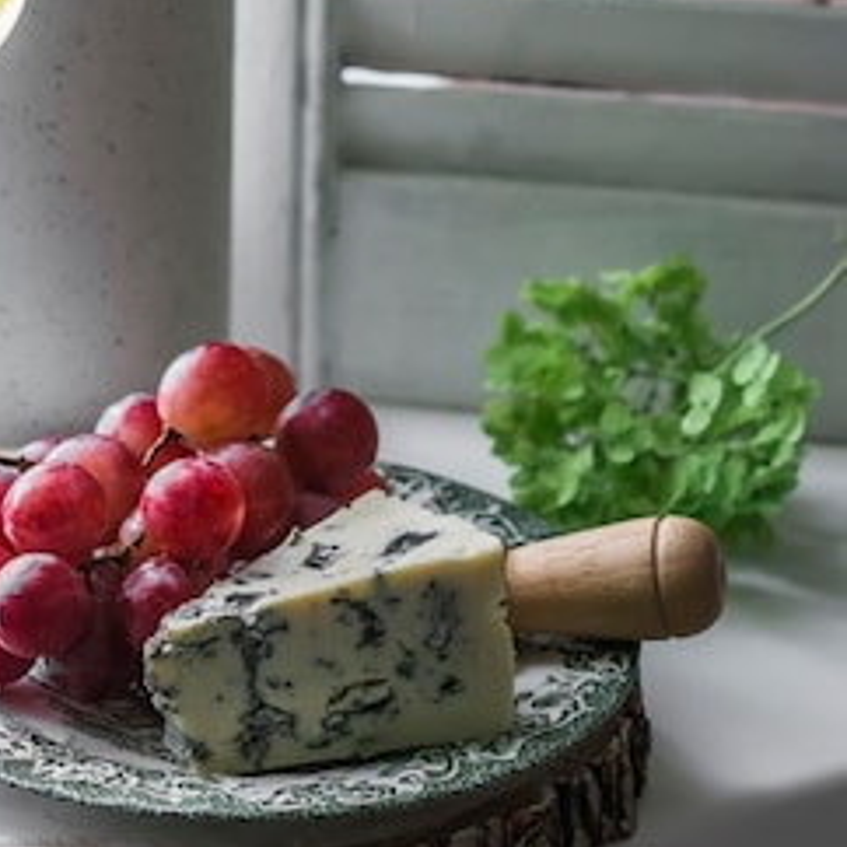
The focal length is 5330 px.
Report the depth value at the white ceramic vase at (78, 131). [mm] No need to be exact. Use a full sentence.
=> The white ceramic vase at (78, 131) is at a depth of 1130 millimetres.
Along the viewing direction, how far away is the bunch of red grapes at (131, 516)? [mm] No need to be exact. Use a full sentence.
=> The z-distance from the camera to the bunch of red grapes at (131, 516) is 1037 millimetres.
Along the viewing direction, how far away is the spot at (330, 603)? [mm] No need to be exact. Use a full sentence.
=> Looking through the camera, the spot at (330, 603) is about 986 millimetres away.
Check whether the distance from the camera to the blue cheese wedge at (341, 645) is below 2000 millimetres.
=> Yes
